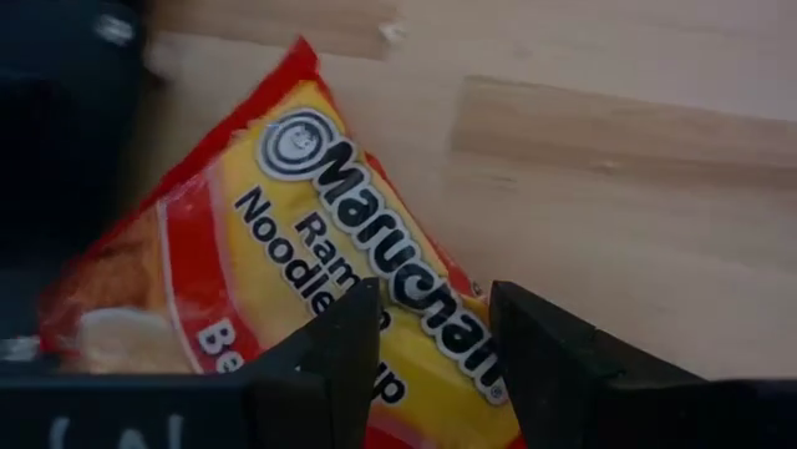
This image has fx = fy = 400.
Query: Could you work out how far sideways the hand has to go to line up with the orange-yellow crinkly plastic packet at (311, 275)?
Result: Should be 0.035m left.
